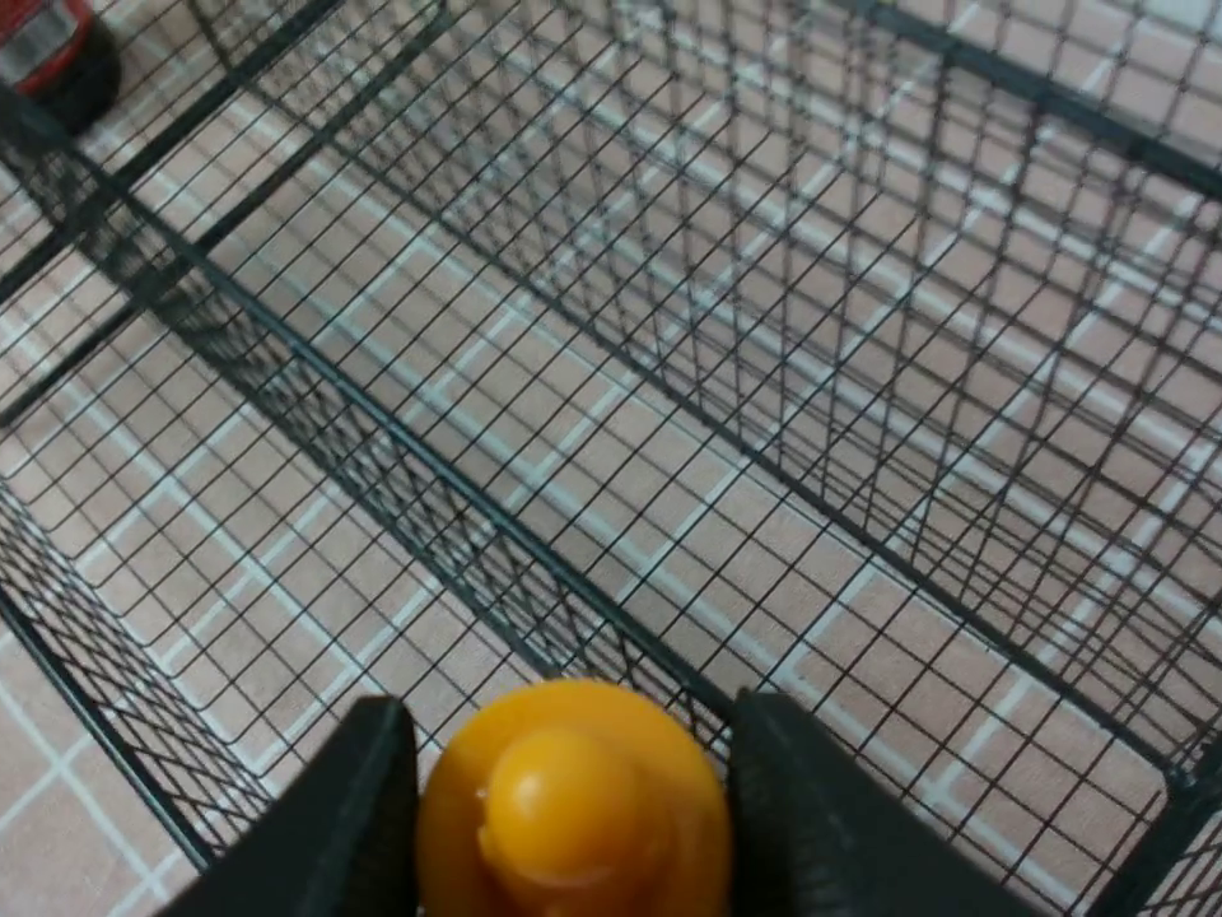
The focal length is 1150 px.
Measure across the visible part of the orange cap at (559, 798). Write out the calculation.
Real span ≈ 2.6 cm
Edges: (423, 798), (723, 798)
Span in pixels = 723 - 423 = 300 px
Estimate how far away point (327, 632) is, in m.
0.347
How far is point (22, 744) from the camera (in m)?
0.356
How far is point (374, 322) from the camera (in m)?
0.391
